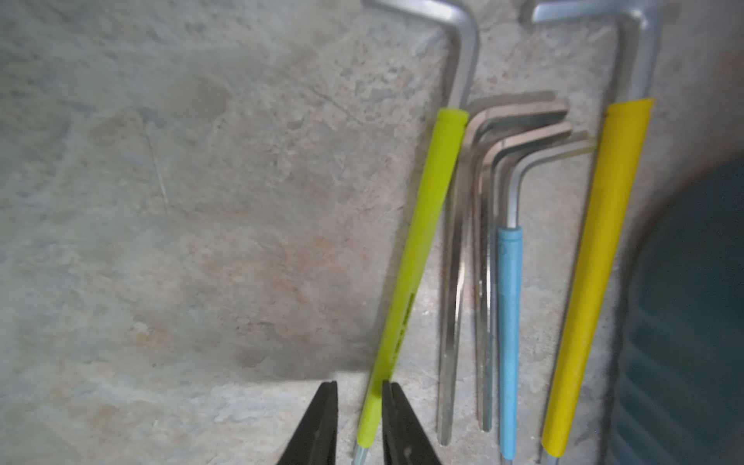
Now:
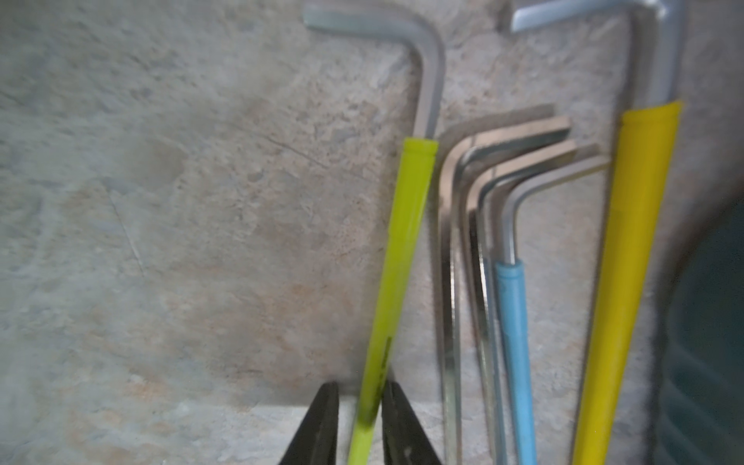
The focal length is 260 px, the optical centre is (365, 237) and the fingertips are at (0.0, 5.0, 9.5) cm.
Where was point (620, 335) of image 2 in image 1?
[591, 306]
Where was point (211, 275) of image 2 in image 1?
[237, 219]
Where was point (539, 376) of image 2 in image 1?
[523, 340]
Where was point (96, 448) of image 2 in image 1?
[82, 405]
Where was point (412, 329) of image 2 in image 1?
[420, 288]
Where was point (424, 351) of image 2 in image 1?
[428, 311]
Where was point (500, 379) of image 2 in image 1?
[492, 341]
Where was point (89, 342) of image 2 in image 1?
[95, 283]
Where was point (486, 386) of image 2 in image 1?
[480, 346]
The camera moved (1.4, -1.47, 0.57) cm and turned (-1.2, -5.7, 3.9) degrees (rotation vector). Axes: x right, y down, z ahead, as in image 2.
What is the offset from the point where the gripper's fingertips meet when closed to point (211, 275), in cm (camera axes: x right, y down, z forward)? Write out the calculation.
In image 1: (237, 219)
Lens distortion: small
With the camera's turn undone = (237, 219) rotated by (1.2, 5.7, -3.9) degrees = (267, 222)
Disparity in x = 267 - 211 = 56 px
Pixels from centre = 267 - 365 = -98 px
Depth = (focal length × move right - pixels from centre × move ahead) / disparity = (260 × 1.4 - (-98) × 0.57) / 56 = (364 - (-55.86)) / 56 = 419.86 / 56 = 7.5 cm
Right of the camera = (x - centre x) × depth / focal length = (211 - 365) × 7.5 / 260 = -4.4 cm
Down from the camera = (y - centre y) × depth / focal length = (275 - 237) × 7.5 / 260 = 1.1 cm
From the fingertips = (right, down, depth) - fingertips = (-4.4, 1.1, 7.5) - (0.0, 5.0, 9.5) = (-4.4, -3.9, -2.0) cm
Would the fingertips close on that exact spot? no
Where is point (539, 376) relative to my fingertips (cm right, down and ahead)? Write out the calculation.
In image 1: (523, 340)
Lens distortion: small
With the camera's turn undone = (523, 340) rotated by (1.2, 5.7, -3.9) degrees = (566, 328)
Disparity in y = 328 - 376 = -48 px
Pixels from centre = 328 - 237 = 91 px
Depth = (focal length × move down - pixels from centre × move ahead) / disparity = (260 × (-1.47) - 91 × 0.57) / (-48) = (-382.2 - 51.87) / (-48) = -434.07 / (-48) = 9.0 cm
Right of the camera ≈ 6.1 cm
Down from the camera ≈ 4.5 cm
From the fingertips = (right, down, depth) - fingertips = (6.1, 4.5, 9.0) - (0.0, 5.0, 9.5) = (6.1, -0.5, -0.5) cm
Would the fingertips close on that exact spot? no
